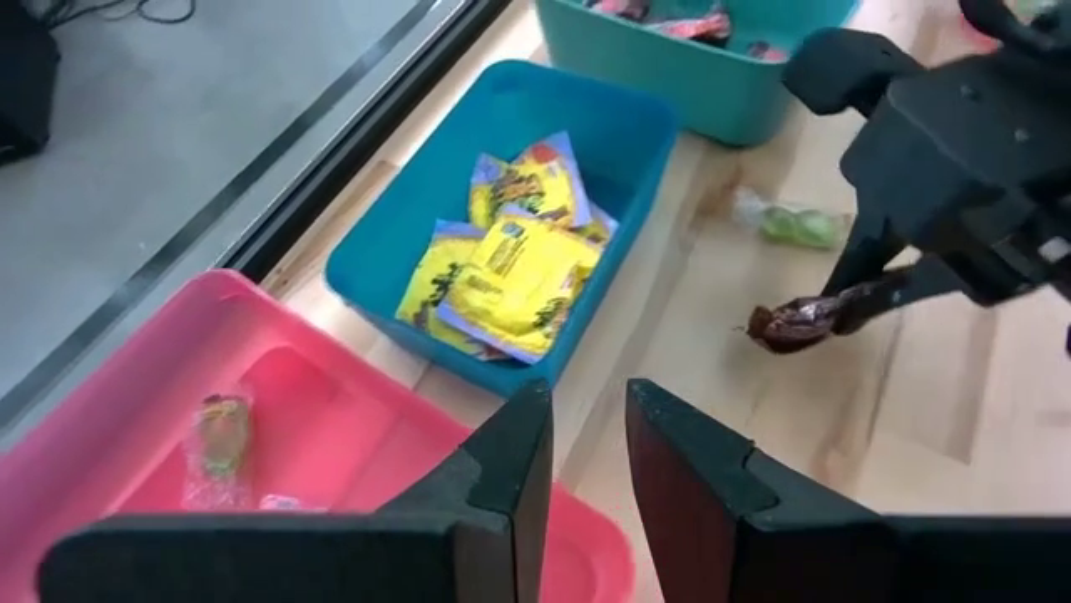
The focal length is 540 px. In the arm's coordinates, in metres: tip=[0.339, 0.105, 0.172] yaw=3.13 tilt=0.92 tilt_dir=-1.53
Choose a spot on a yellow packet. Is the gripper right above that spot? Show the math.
Yellow packet: pixel (511, 295)
Where the gripper would land: (591, 527)
Offset right in the picture ≈ -0.037 m
Offset up in the picture ≈ 0.124 m
Picture right, in the arm's axes = (cos(yaw), sin(yaw)) = (cos(3.13), sin(3.13)) = (-1.000, 0.012)
Picture up, in the arm's axes = (-sin(yaw), cos(yaw)) = (-0.012, -1.000)
Move = offset right · picture right + offset up · picture up = -0.037 · (-1.000, 0.012) + 0.124 · (-0.012, -1.000) = (0.036, -0.124) m
Target = tip + move = (0.339, 0.105) + (0.036, -0.124) = (0.375, -0.019) m
Length of the move = √(0.036² + (-0.124)²) = 0.129 m
Lined up (within 0.02 m)? 0.129 ≥ 0.02, so no
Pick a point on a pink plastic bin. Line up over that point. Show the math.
Pink plastic bin: pixel (352, 441)
Where the gripper would land: (591, 527)
Offset right in the picture ≈ -0.127 m
Offset up in the picture ≈ 0.054 m
Picture right, in the arm's axes = (cos(yaw), sin(yaw)) = (cos(3.13), sin(3.13)) = (-1.000, 0.012)
Picture up, in the arm's axes = (-sin(yaw), cos(yaw)) = (-0.012, -1.000)
Move = offset right · picture right + offset up · picture up = -0.127 · (-1.000, 0.012) + 0.054 · (-0.012, -1.000) = (0.126, -0.056) m
Target = tip + move = (0.339, 0.105) + (0.126, -0.056) = (0.465, 0.049) m
Length of the move = √(0.126² + (-0.056)²) = 0.138 m
Lined up to begin with (within 0.02 m)? 0.138 ≥ 0.02, so no
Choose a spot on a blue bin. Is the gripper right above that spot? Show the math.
Blue bin: pixel (526, 101)
Where the gripper would land: (591, 527)
Offset right in the picture ≈ -0.028 m
Offset up in the picture ≈ 0.256 m
Picture right, in the arm's axes = (cos(yaw), sin(yaw)) = (cos(3.13), sin(3.13)) = (-1.000, 0.012)
Picture up, in the arm's axes = (-sin(yaw), cos(yaw)) = (-0.012, -1.000)
Move = offset right · picture right + offset up · picture up = -0.028 · (-1.000, 0.012) + 0.256 · (-0.012, -1.000) = (0.025, -0.256) m
Target = tip + move = (0.339, 0.105) + (0.025, -0.256) = (0.364, -0.151) m
Length of the move = √(0.025² + (-0.256)²) = 0.257 m
Lined up (within 0.02 m)? 0.257 ≥ 0.02, so no
